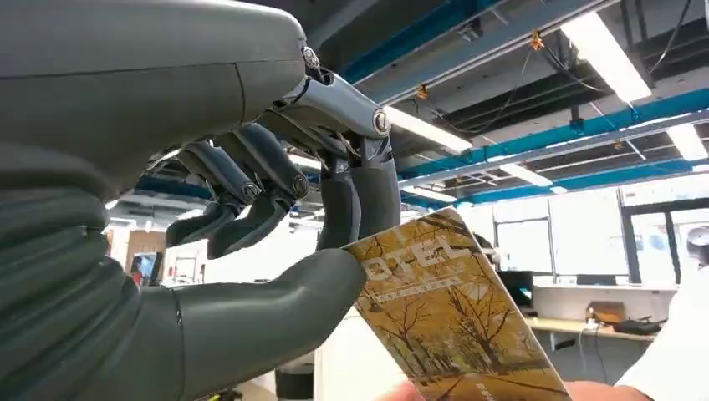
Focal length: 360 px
**From where this photo was taken, how far away is the spot at (x=381, y=355) in centimeters? Tell me briefly.**
Maybe 45.5 cm.

**How far away does the spot at (x=384, y=370) sit from the point where this was shot in centimeters? Tell me briefly.**
Roughly 45.4 cm.

**The spot at (x=381, y=355) from the spot at (x=384, y=370), distance in centimeters? Answer in a sentence.**
They're about 1.9 cm apart.

